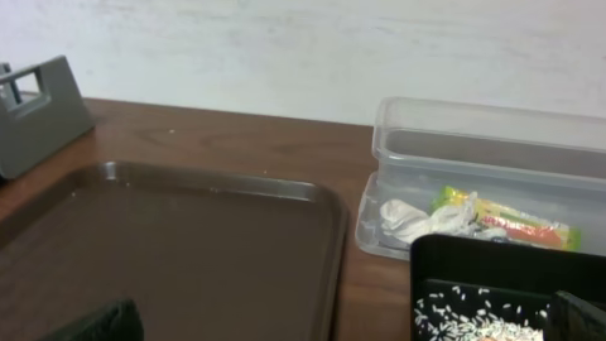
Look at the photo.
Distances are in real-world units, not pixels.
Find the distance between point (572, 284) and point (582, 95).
Approximately 342 millimeters.
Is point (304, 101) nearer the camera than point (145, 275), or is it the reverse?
Point (145, 275) is in front.
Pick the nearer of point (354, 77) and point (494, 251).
I'd say point (494, 251).
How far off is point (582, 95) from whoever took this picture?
530 millimeters or so.
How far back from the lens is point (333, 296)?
It's about 312 millimeters away.
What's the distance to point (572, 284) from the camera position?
That's 304 millimeters.
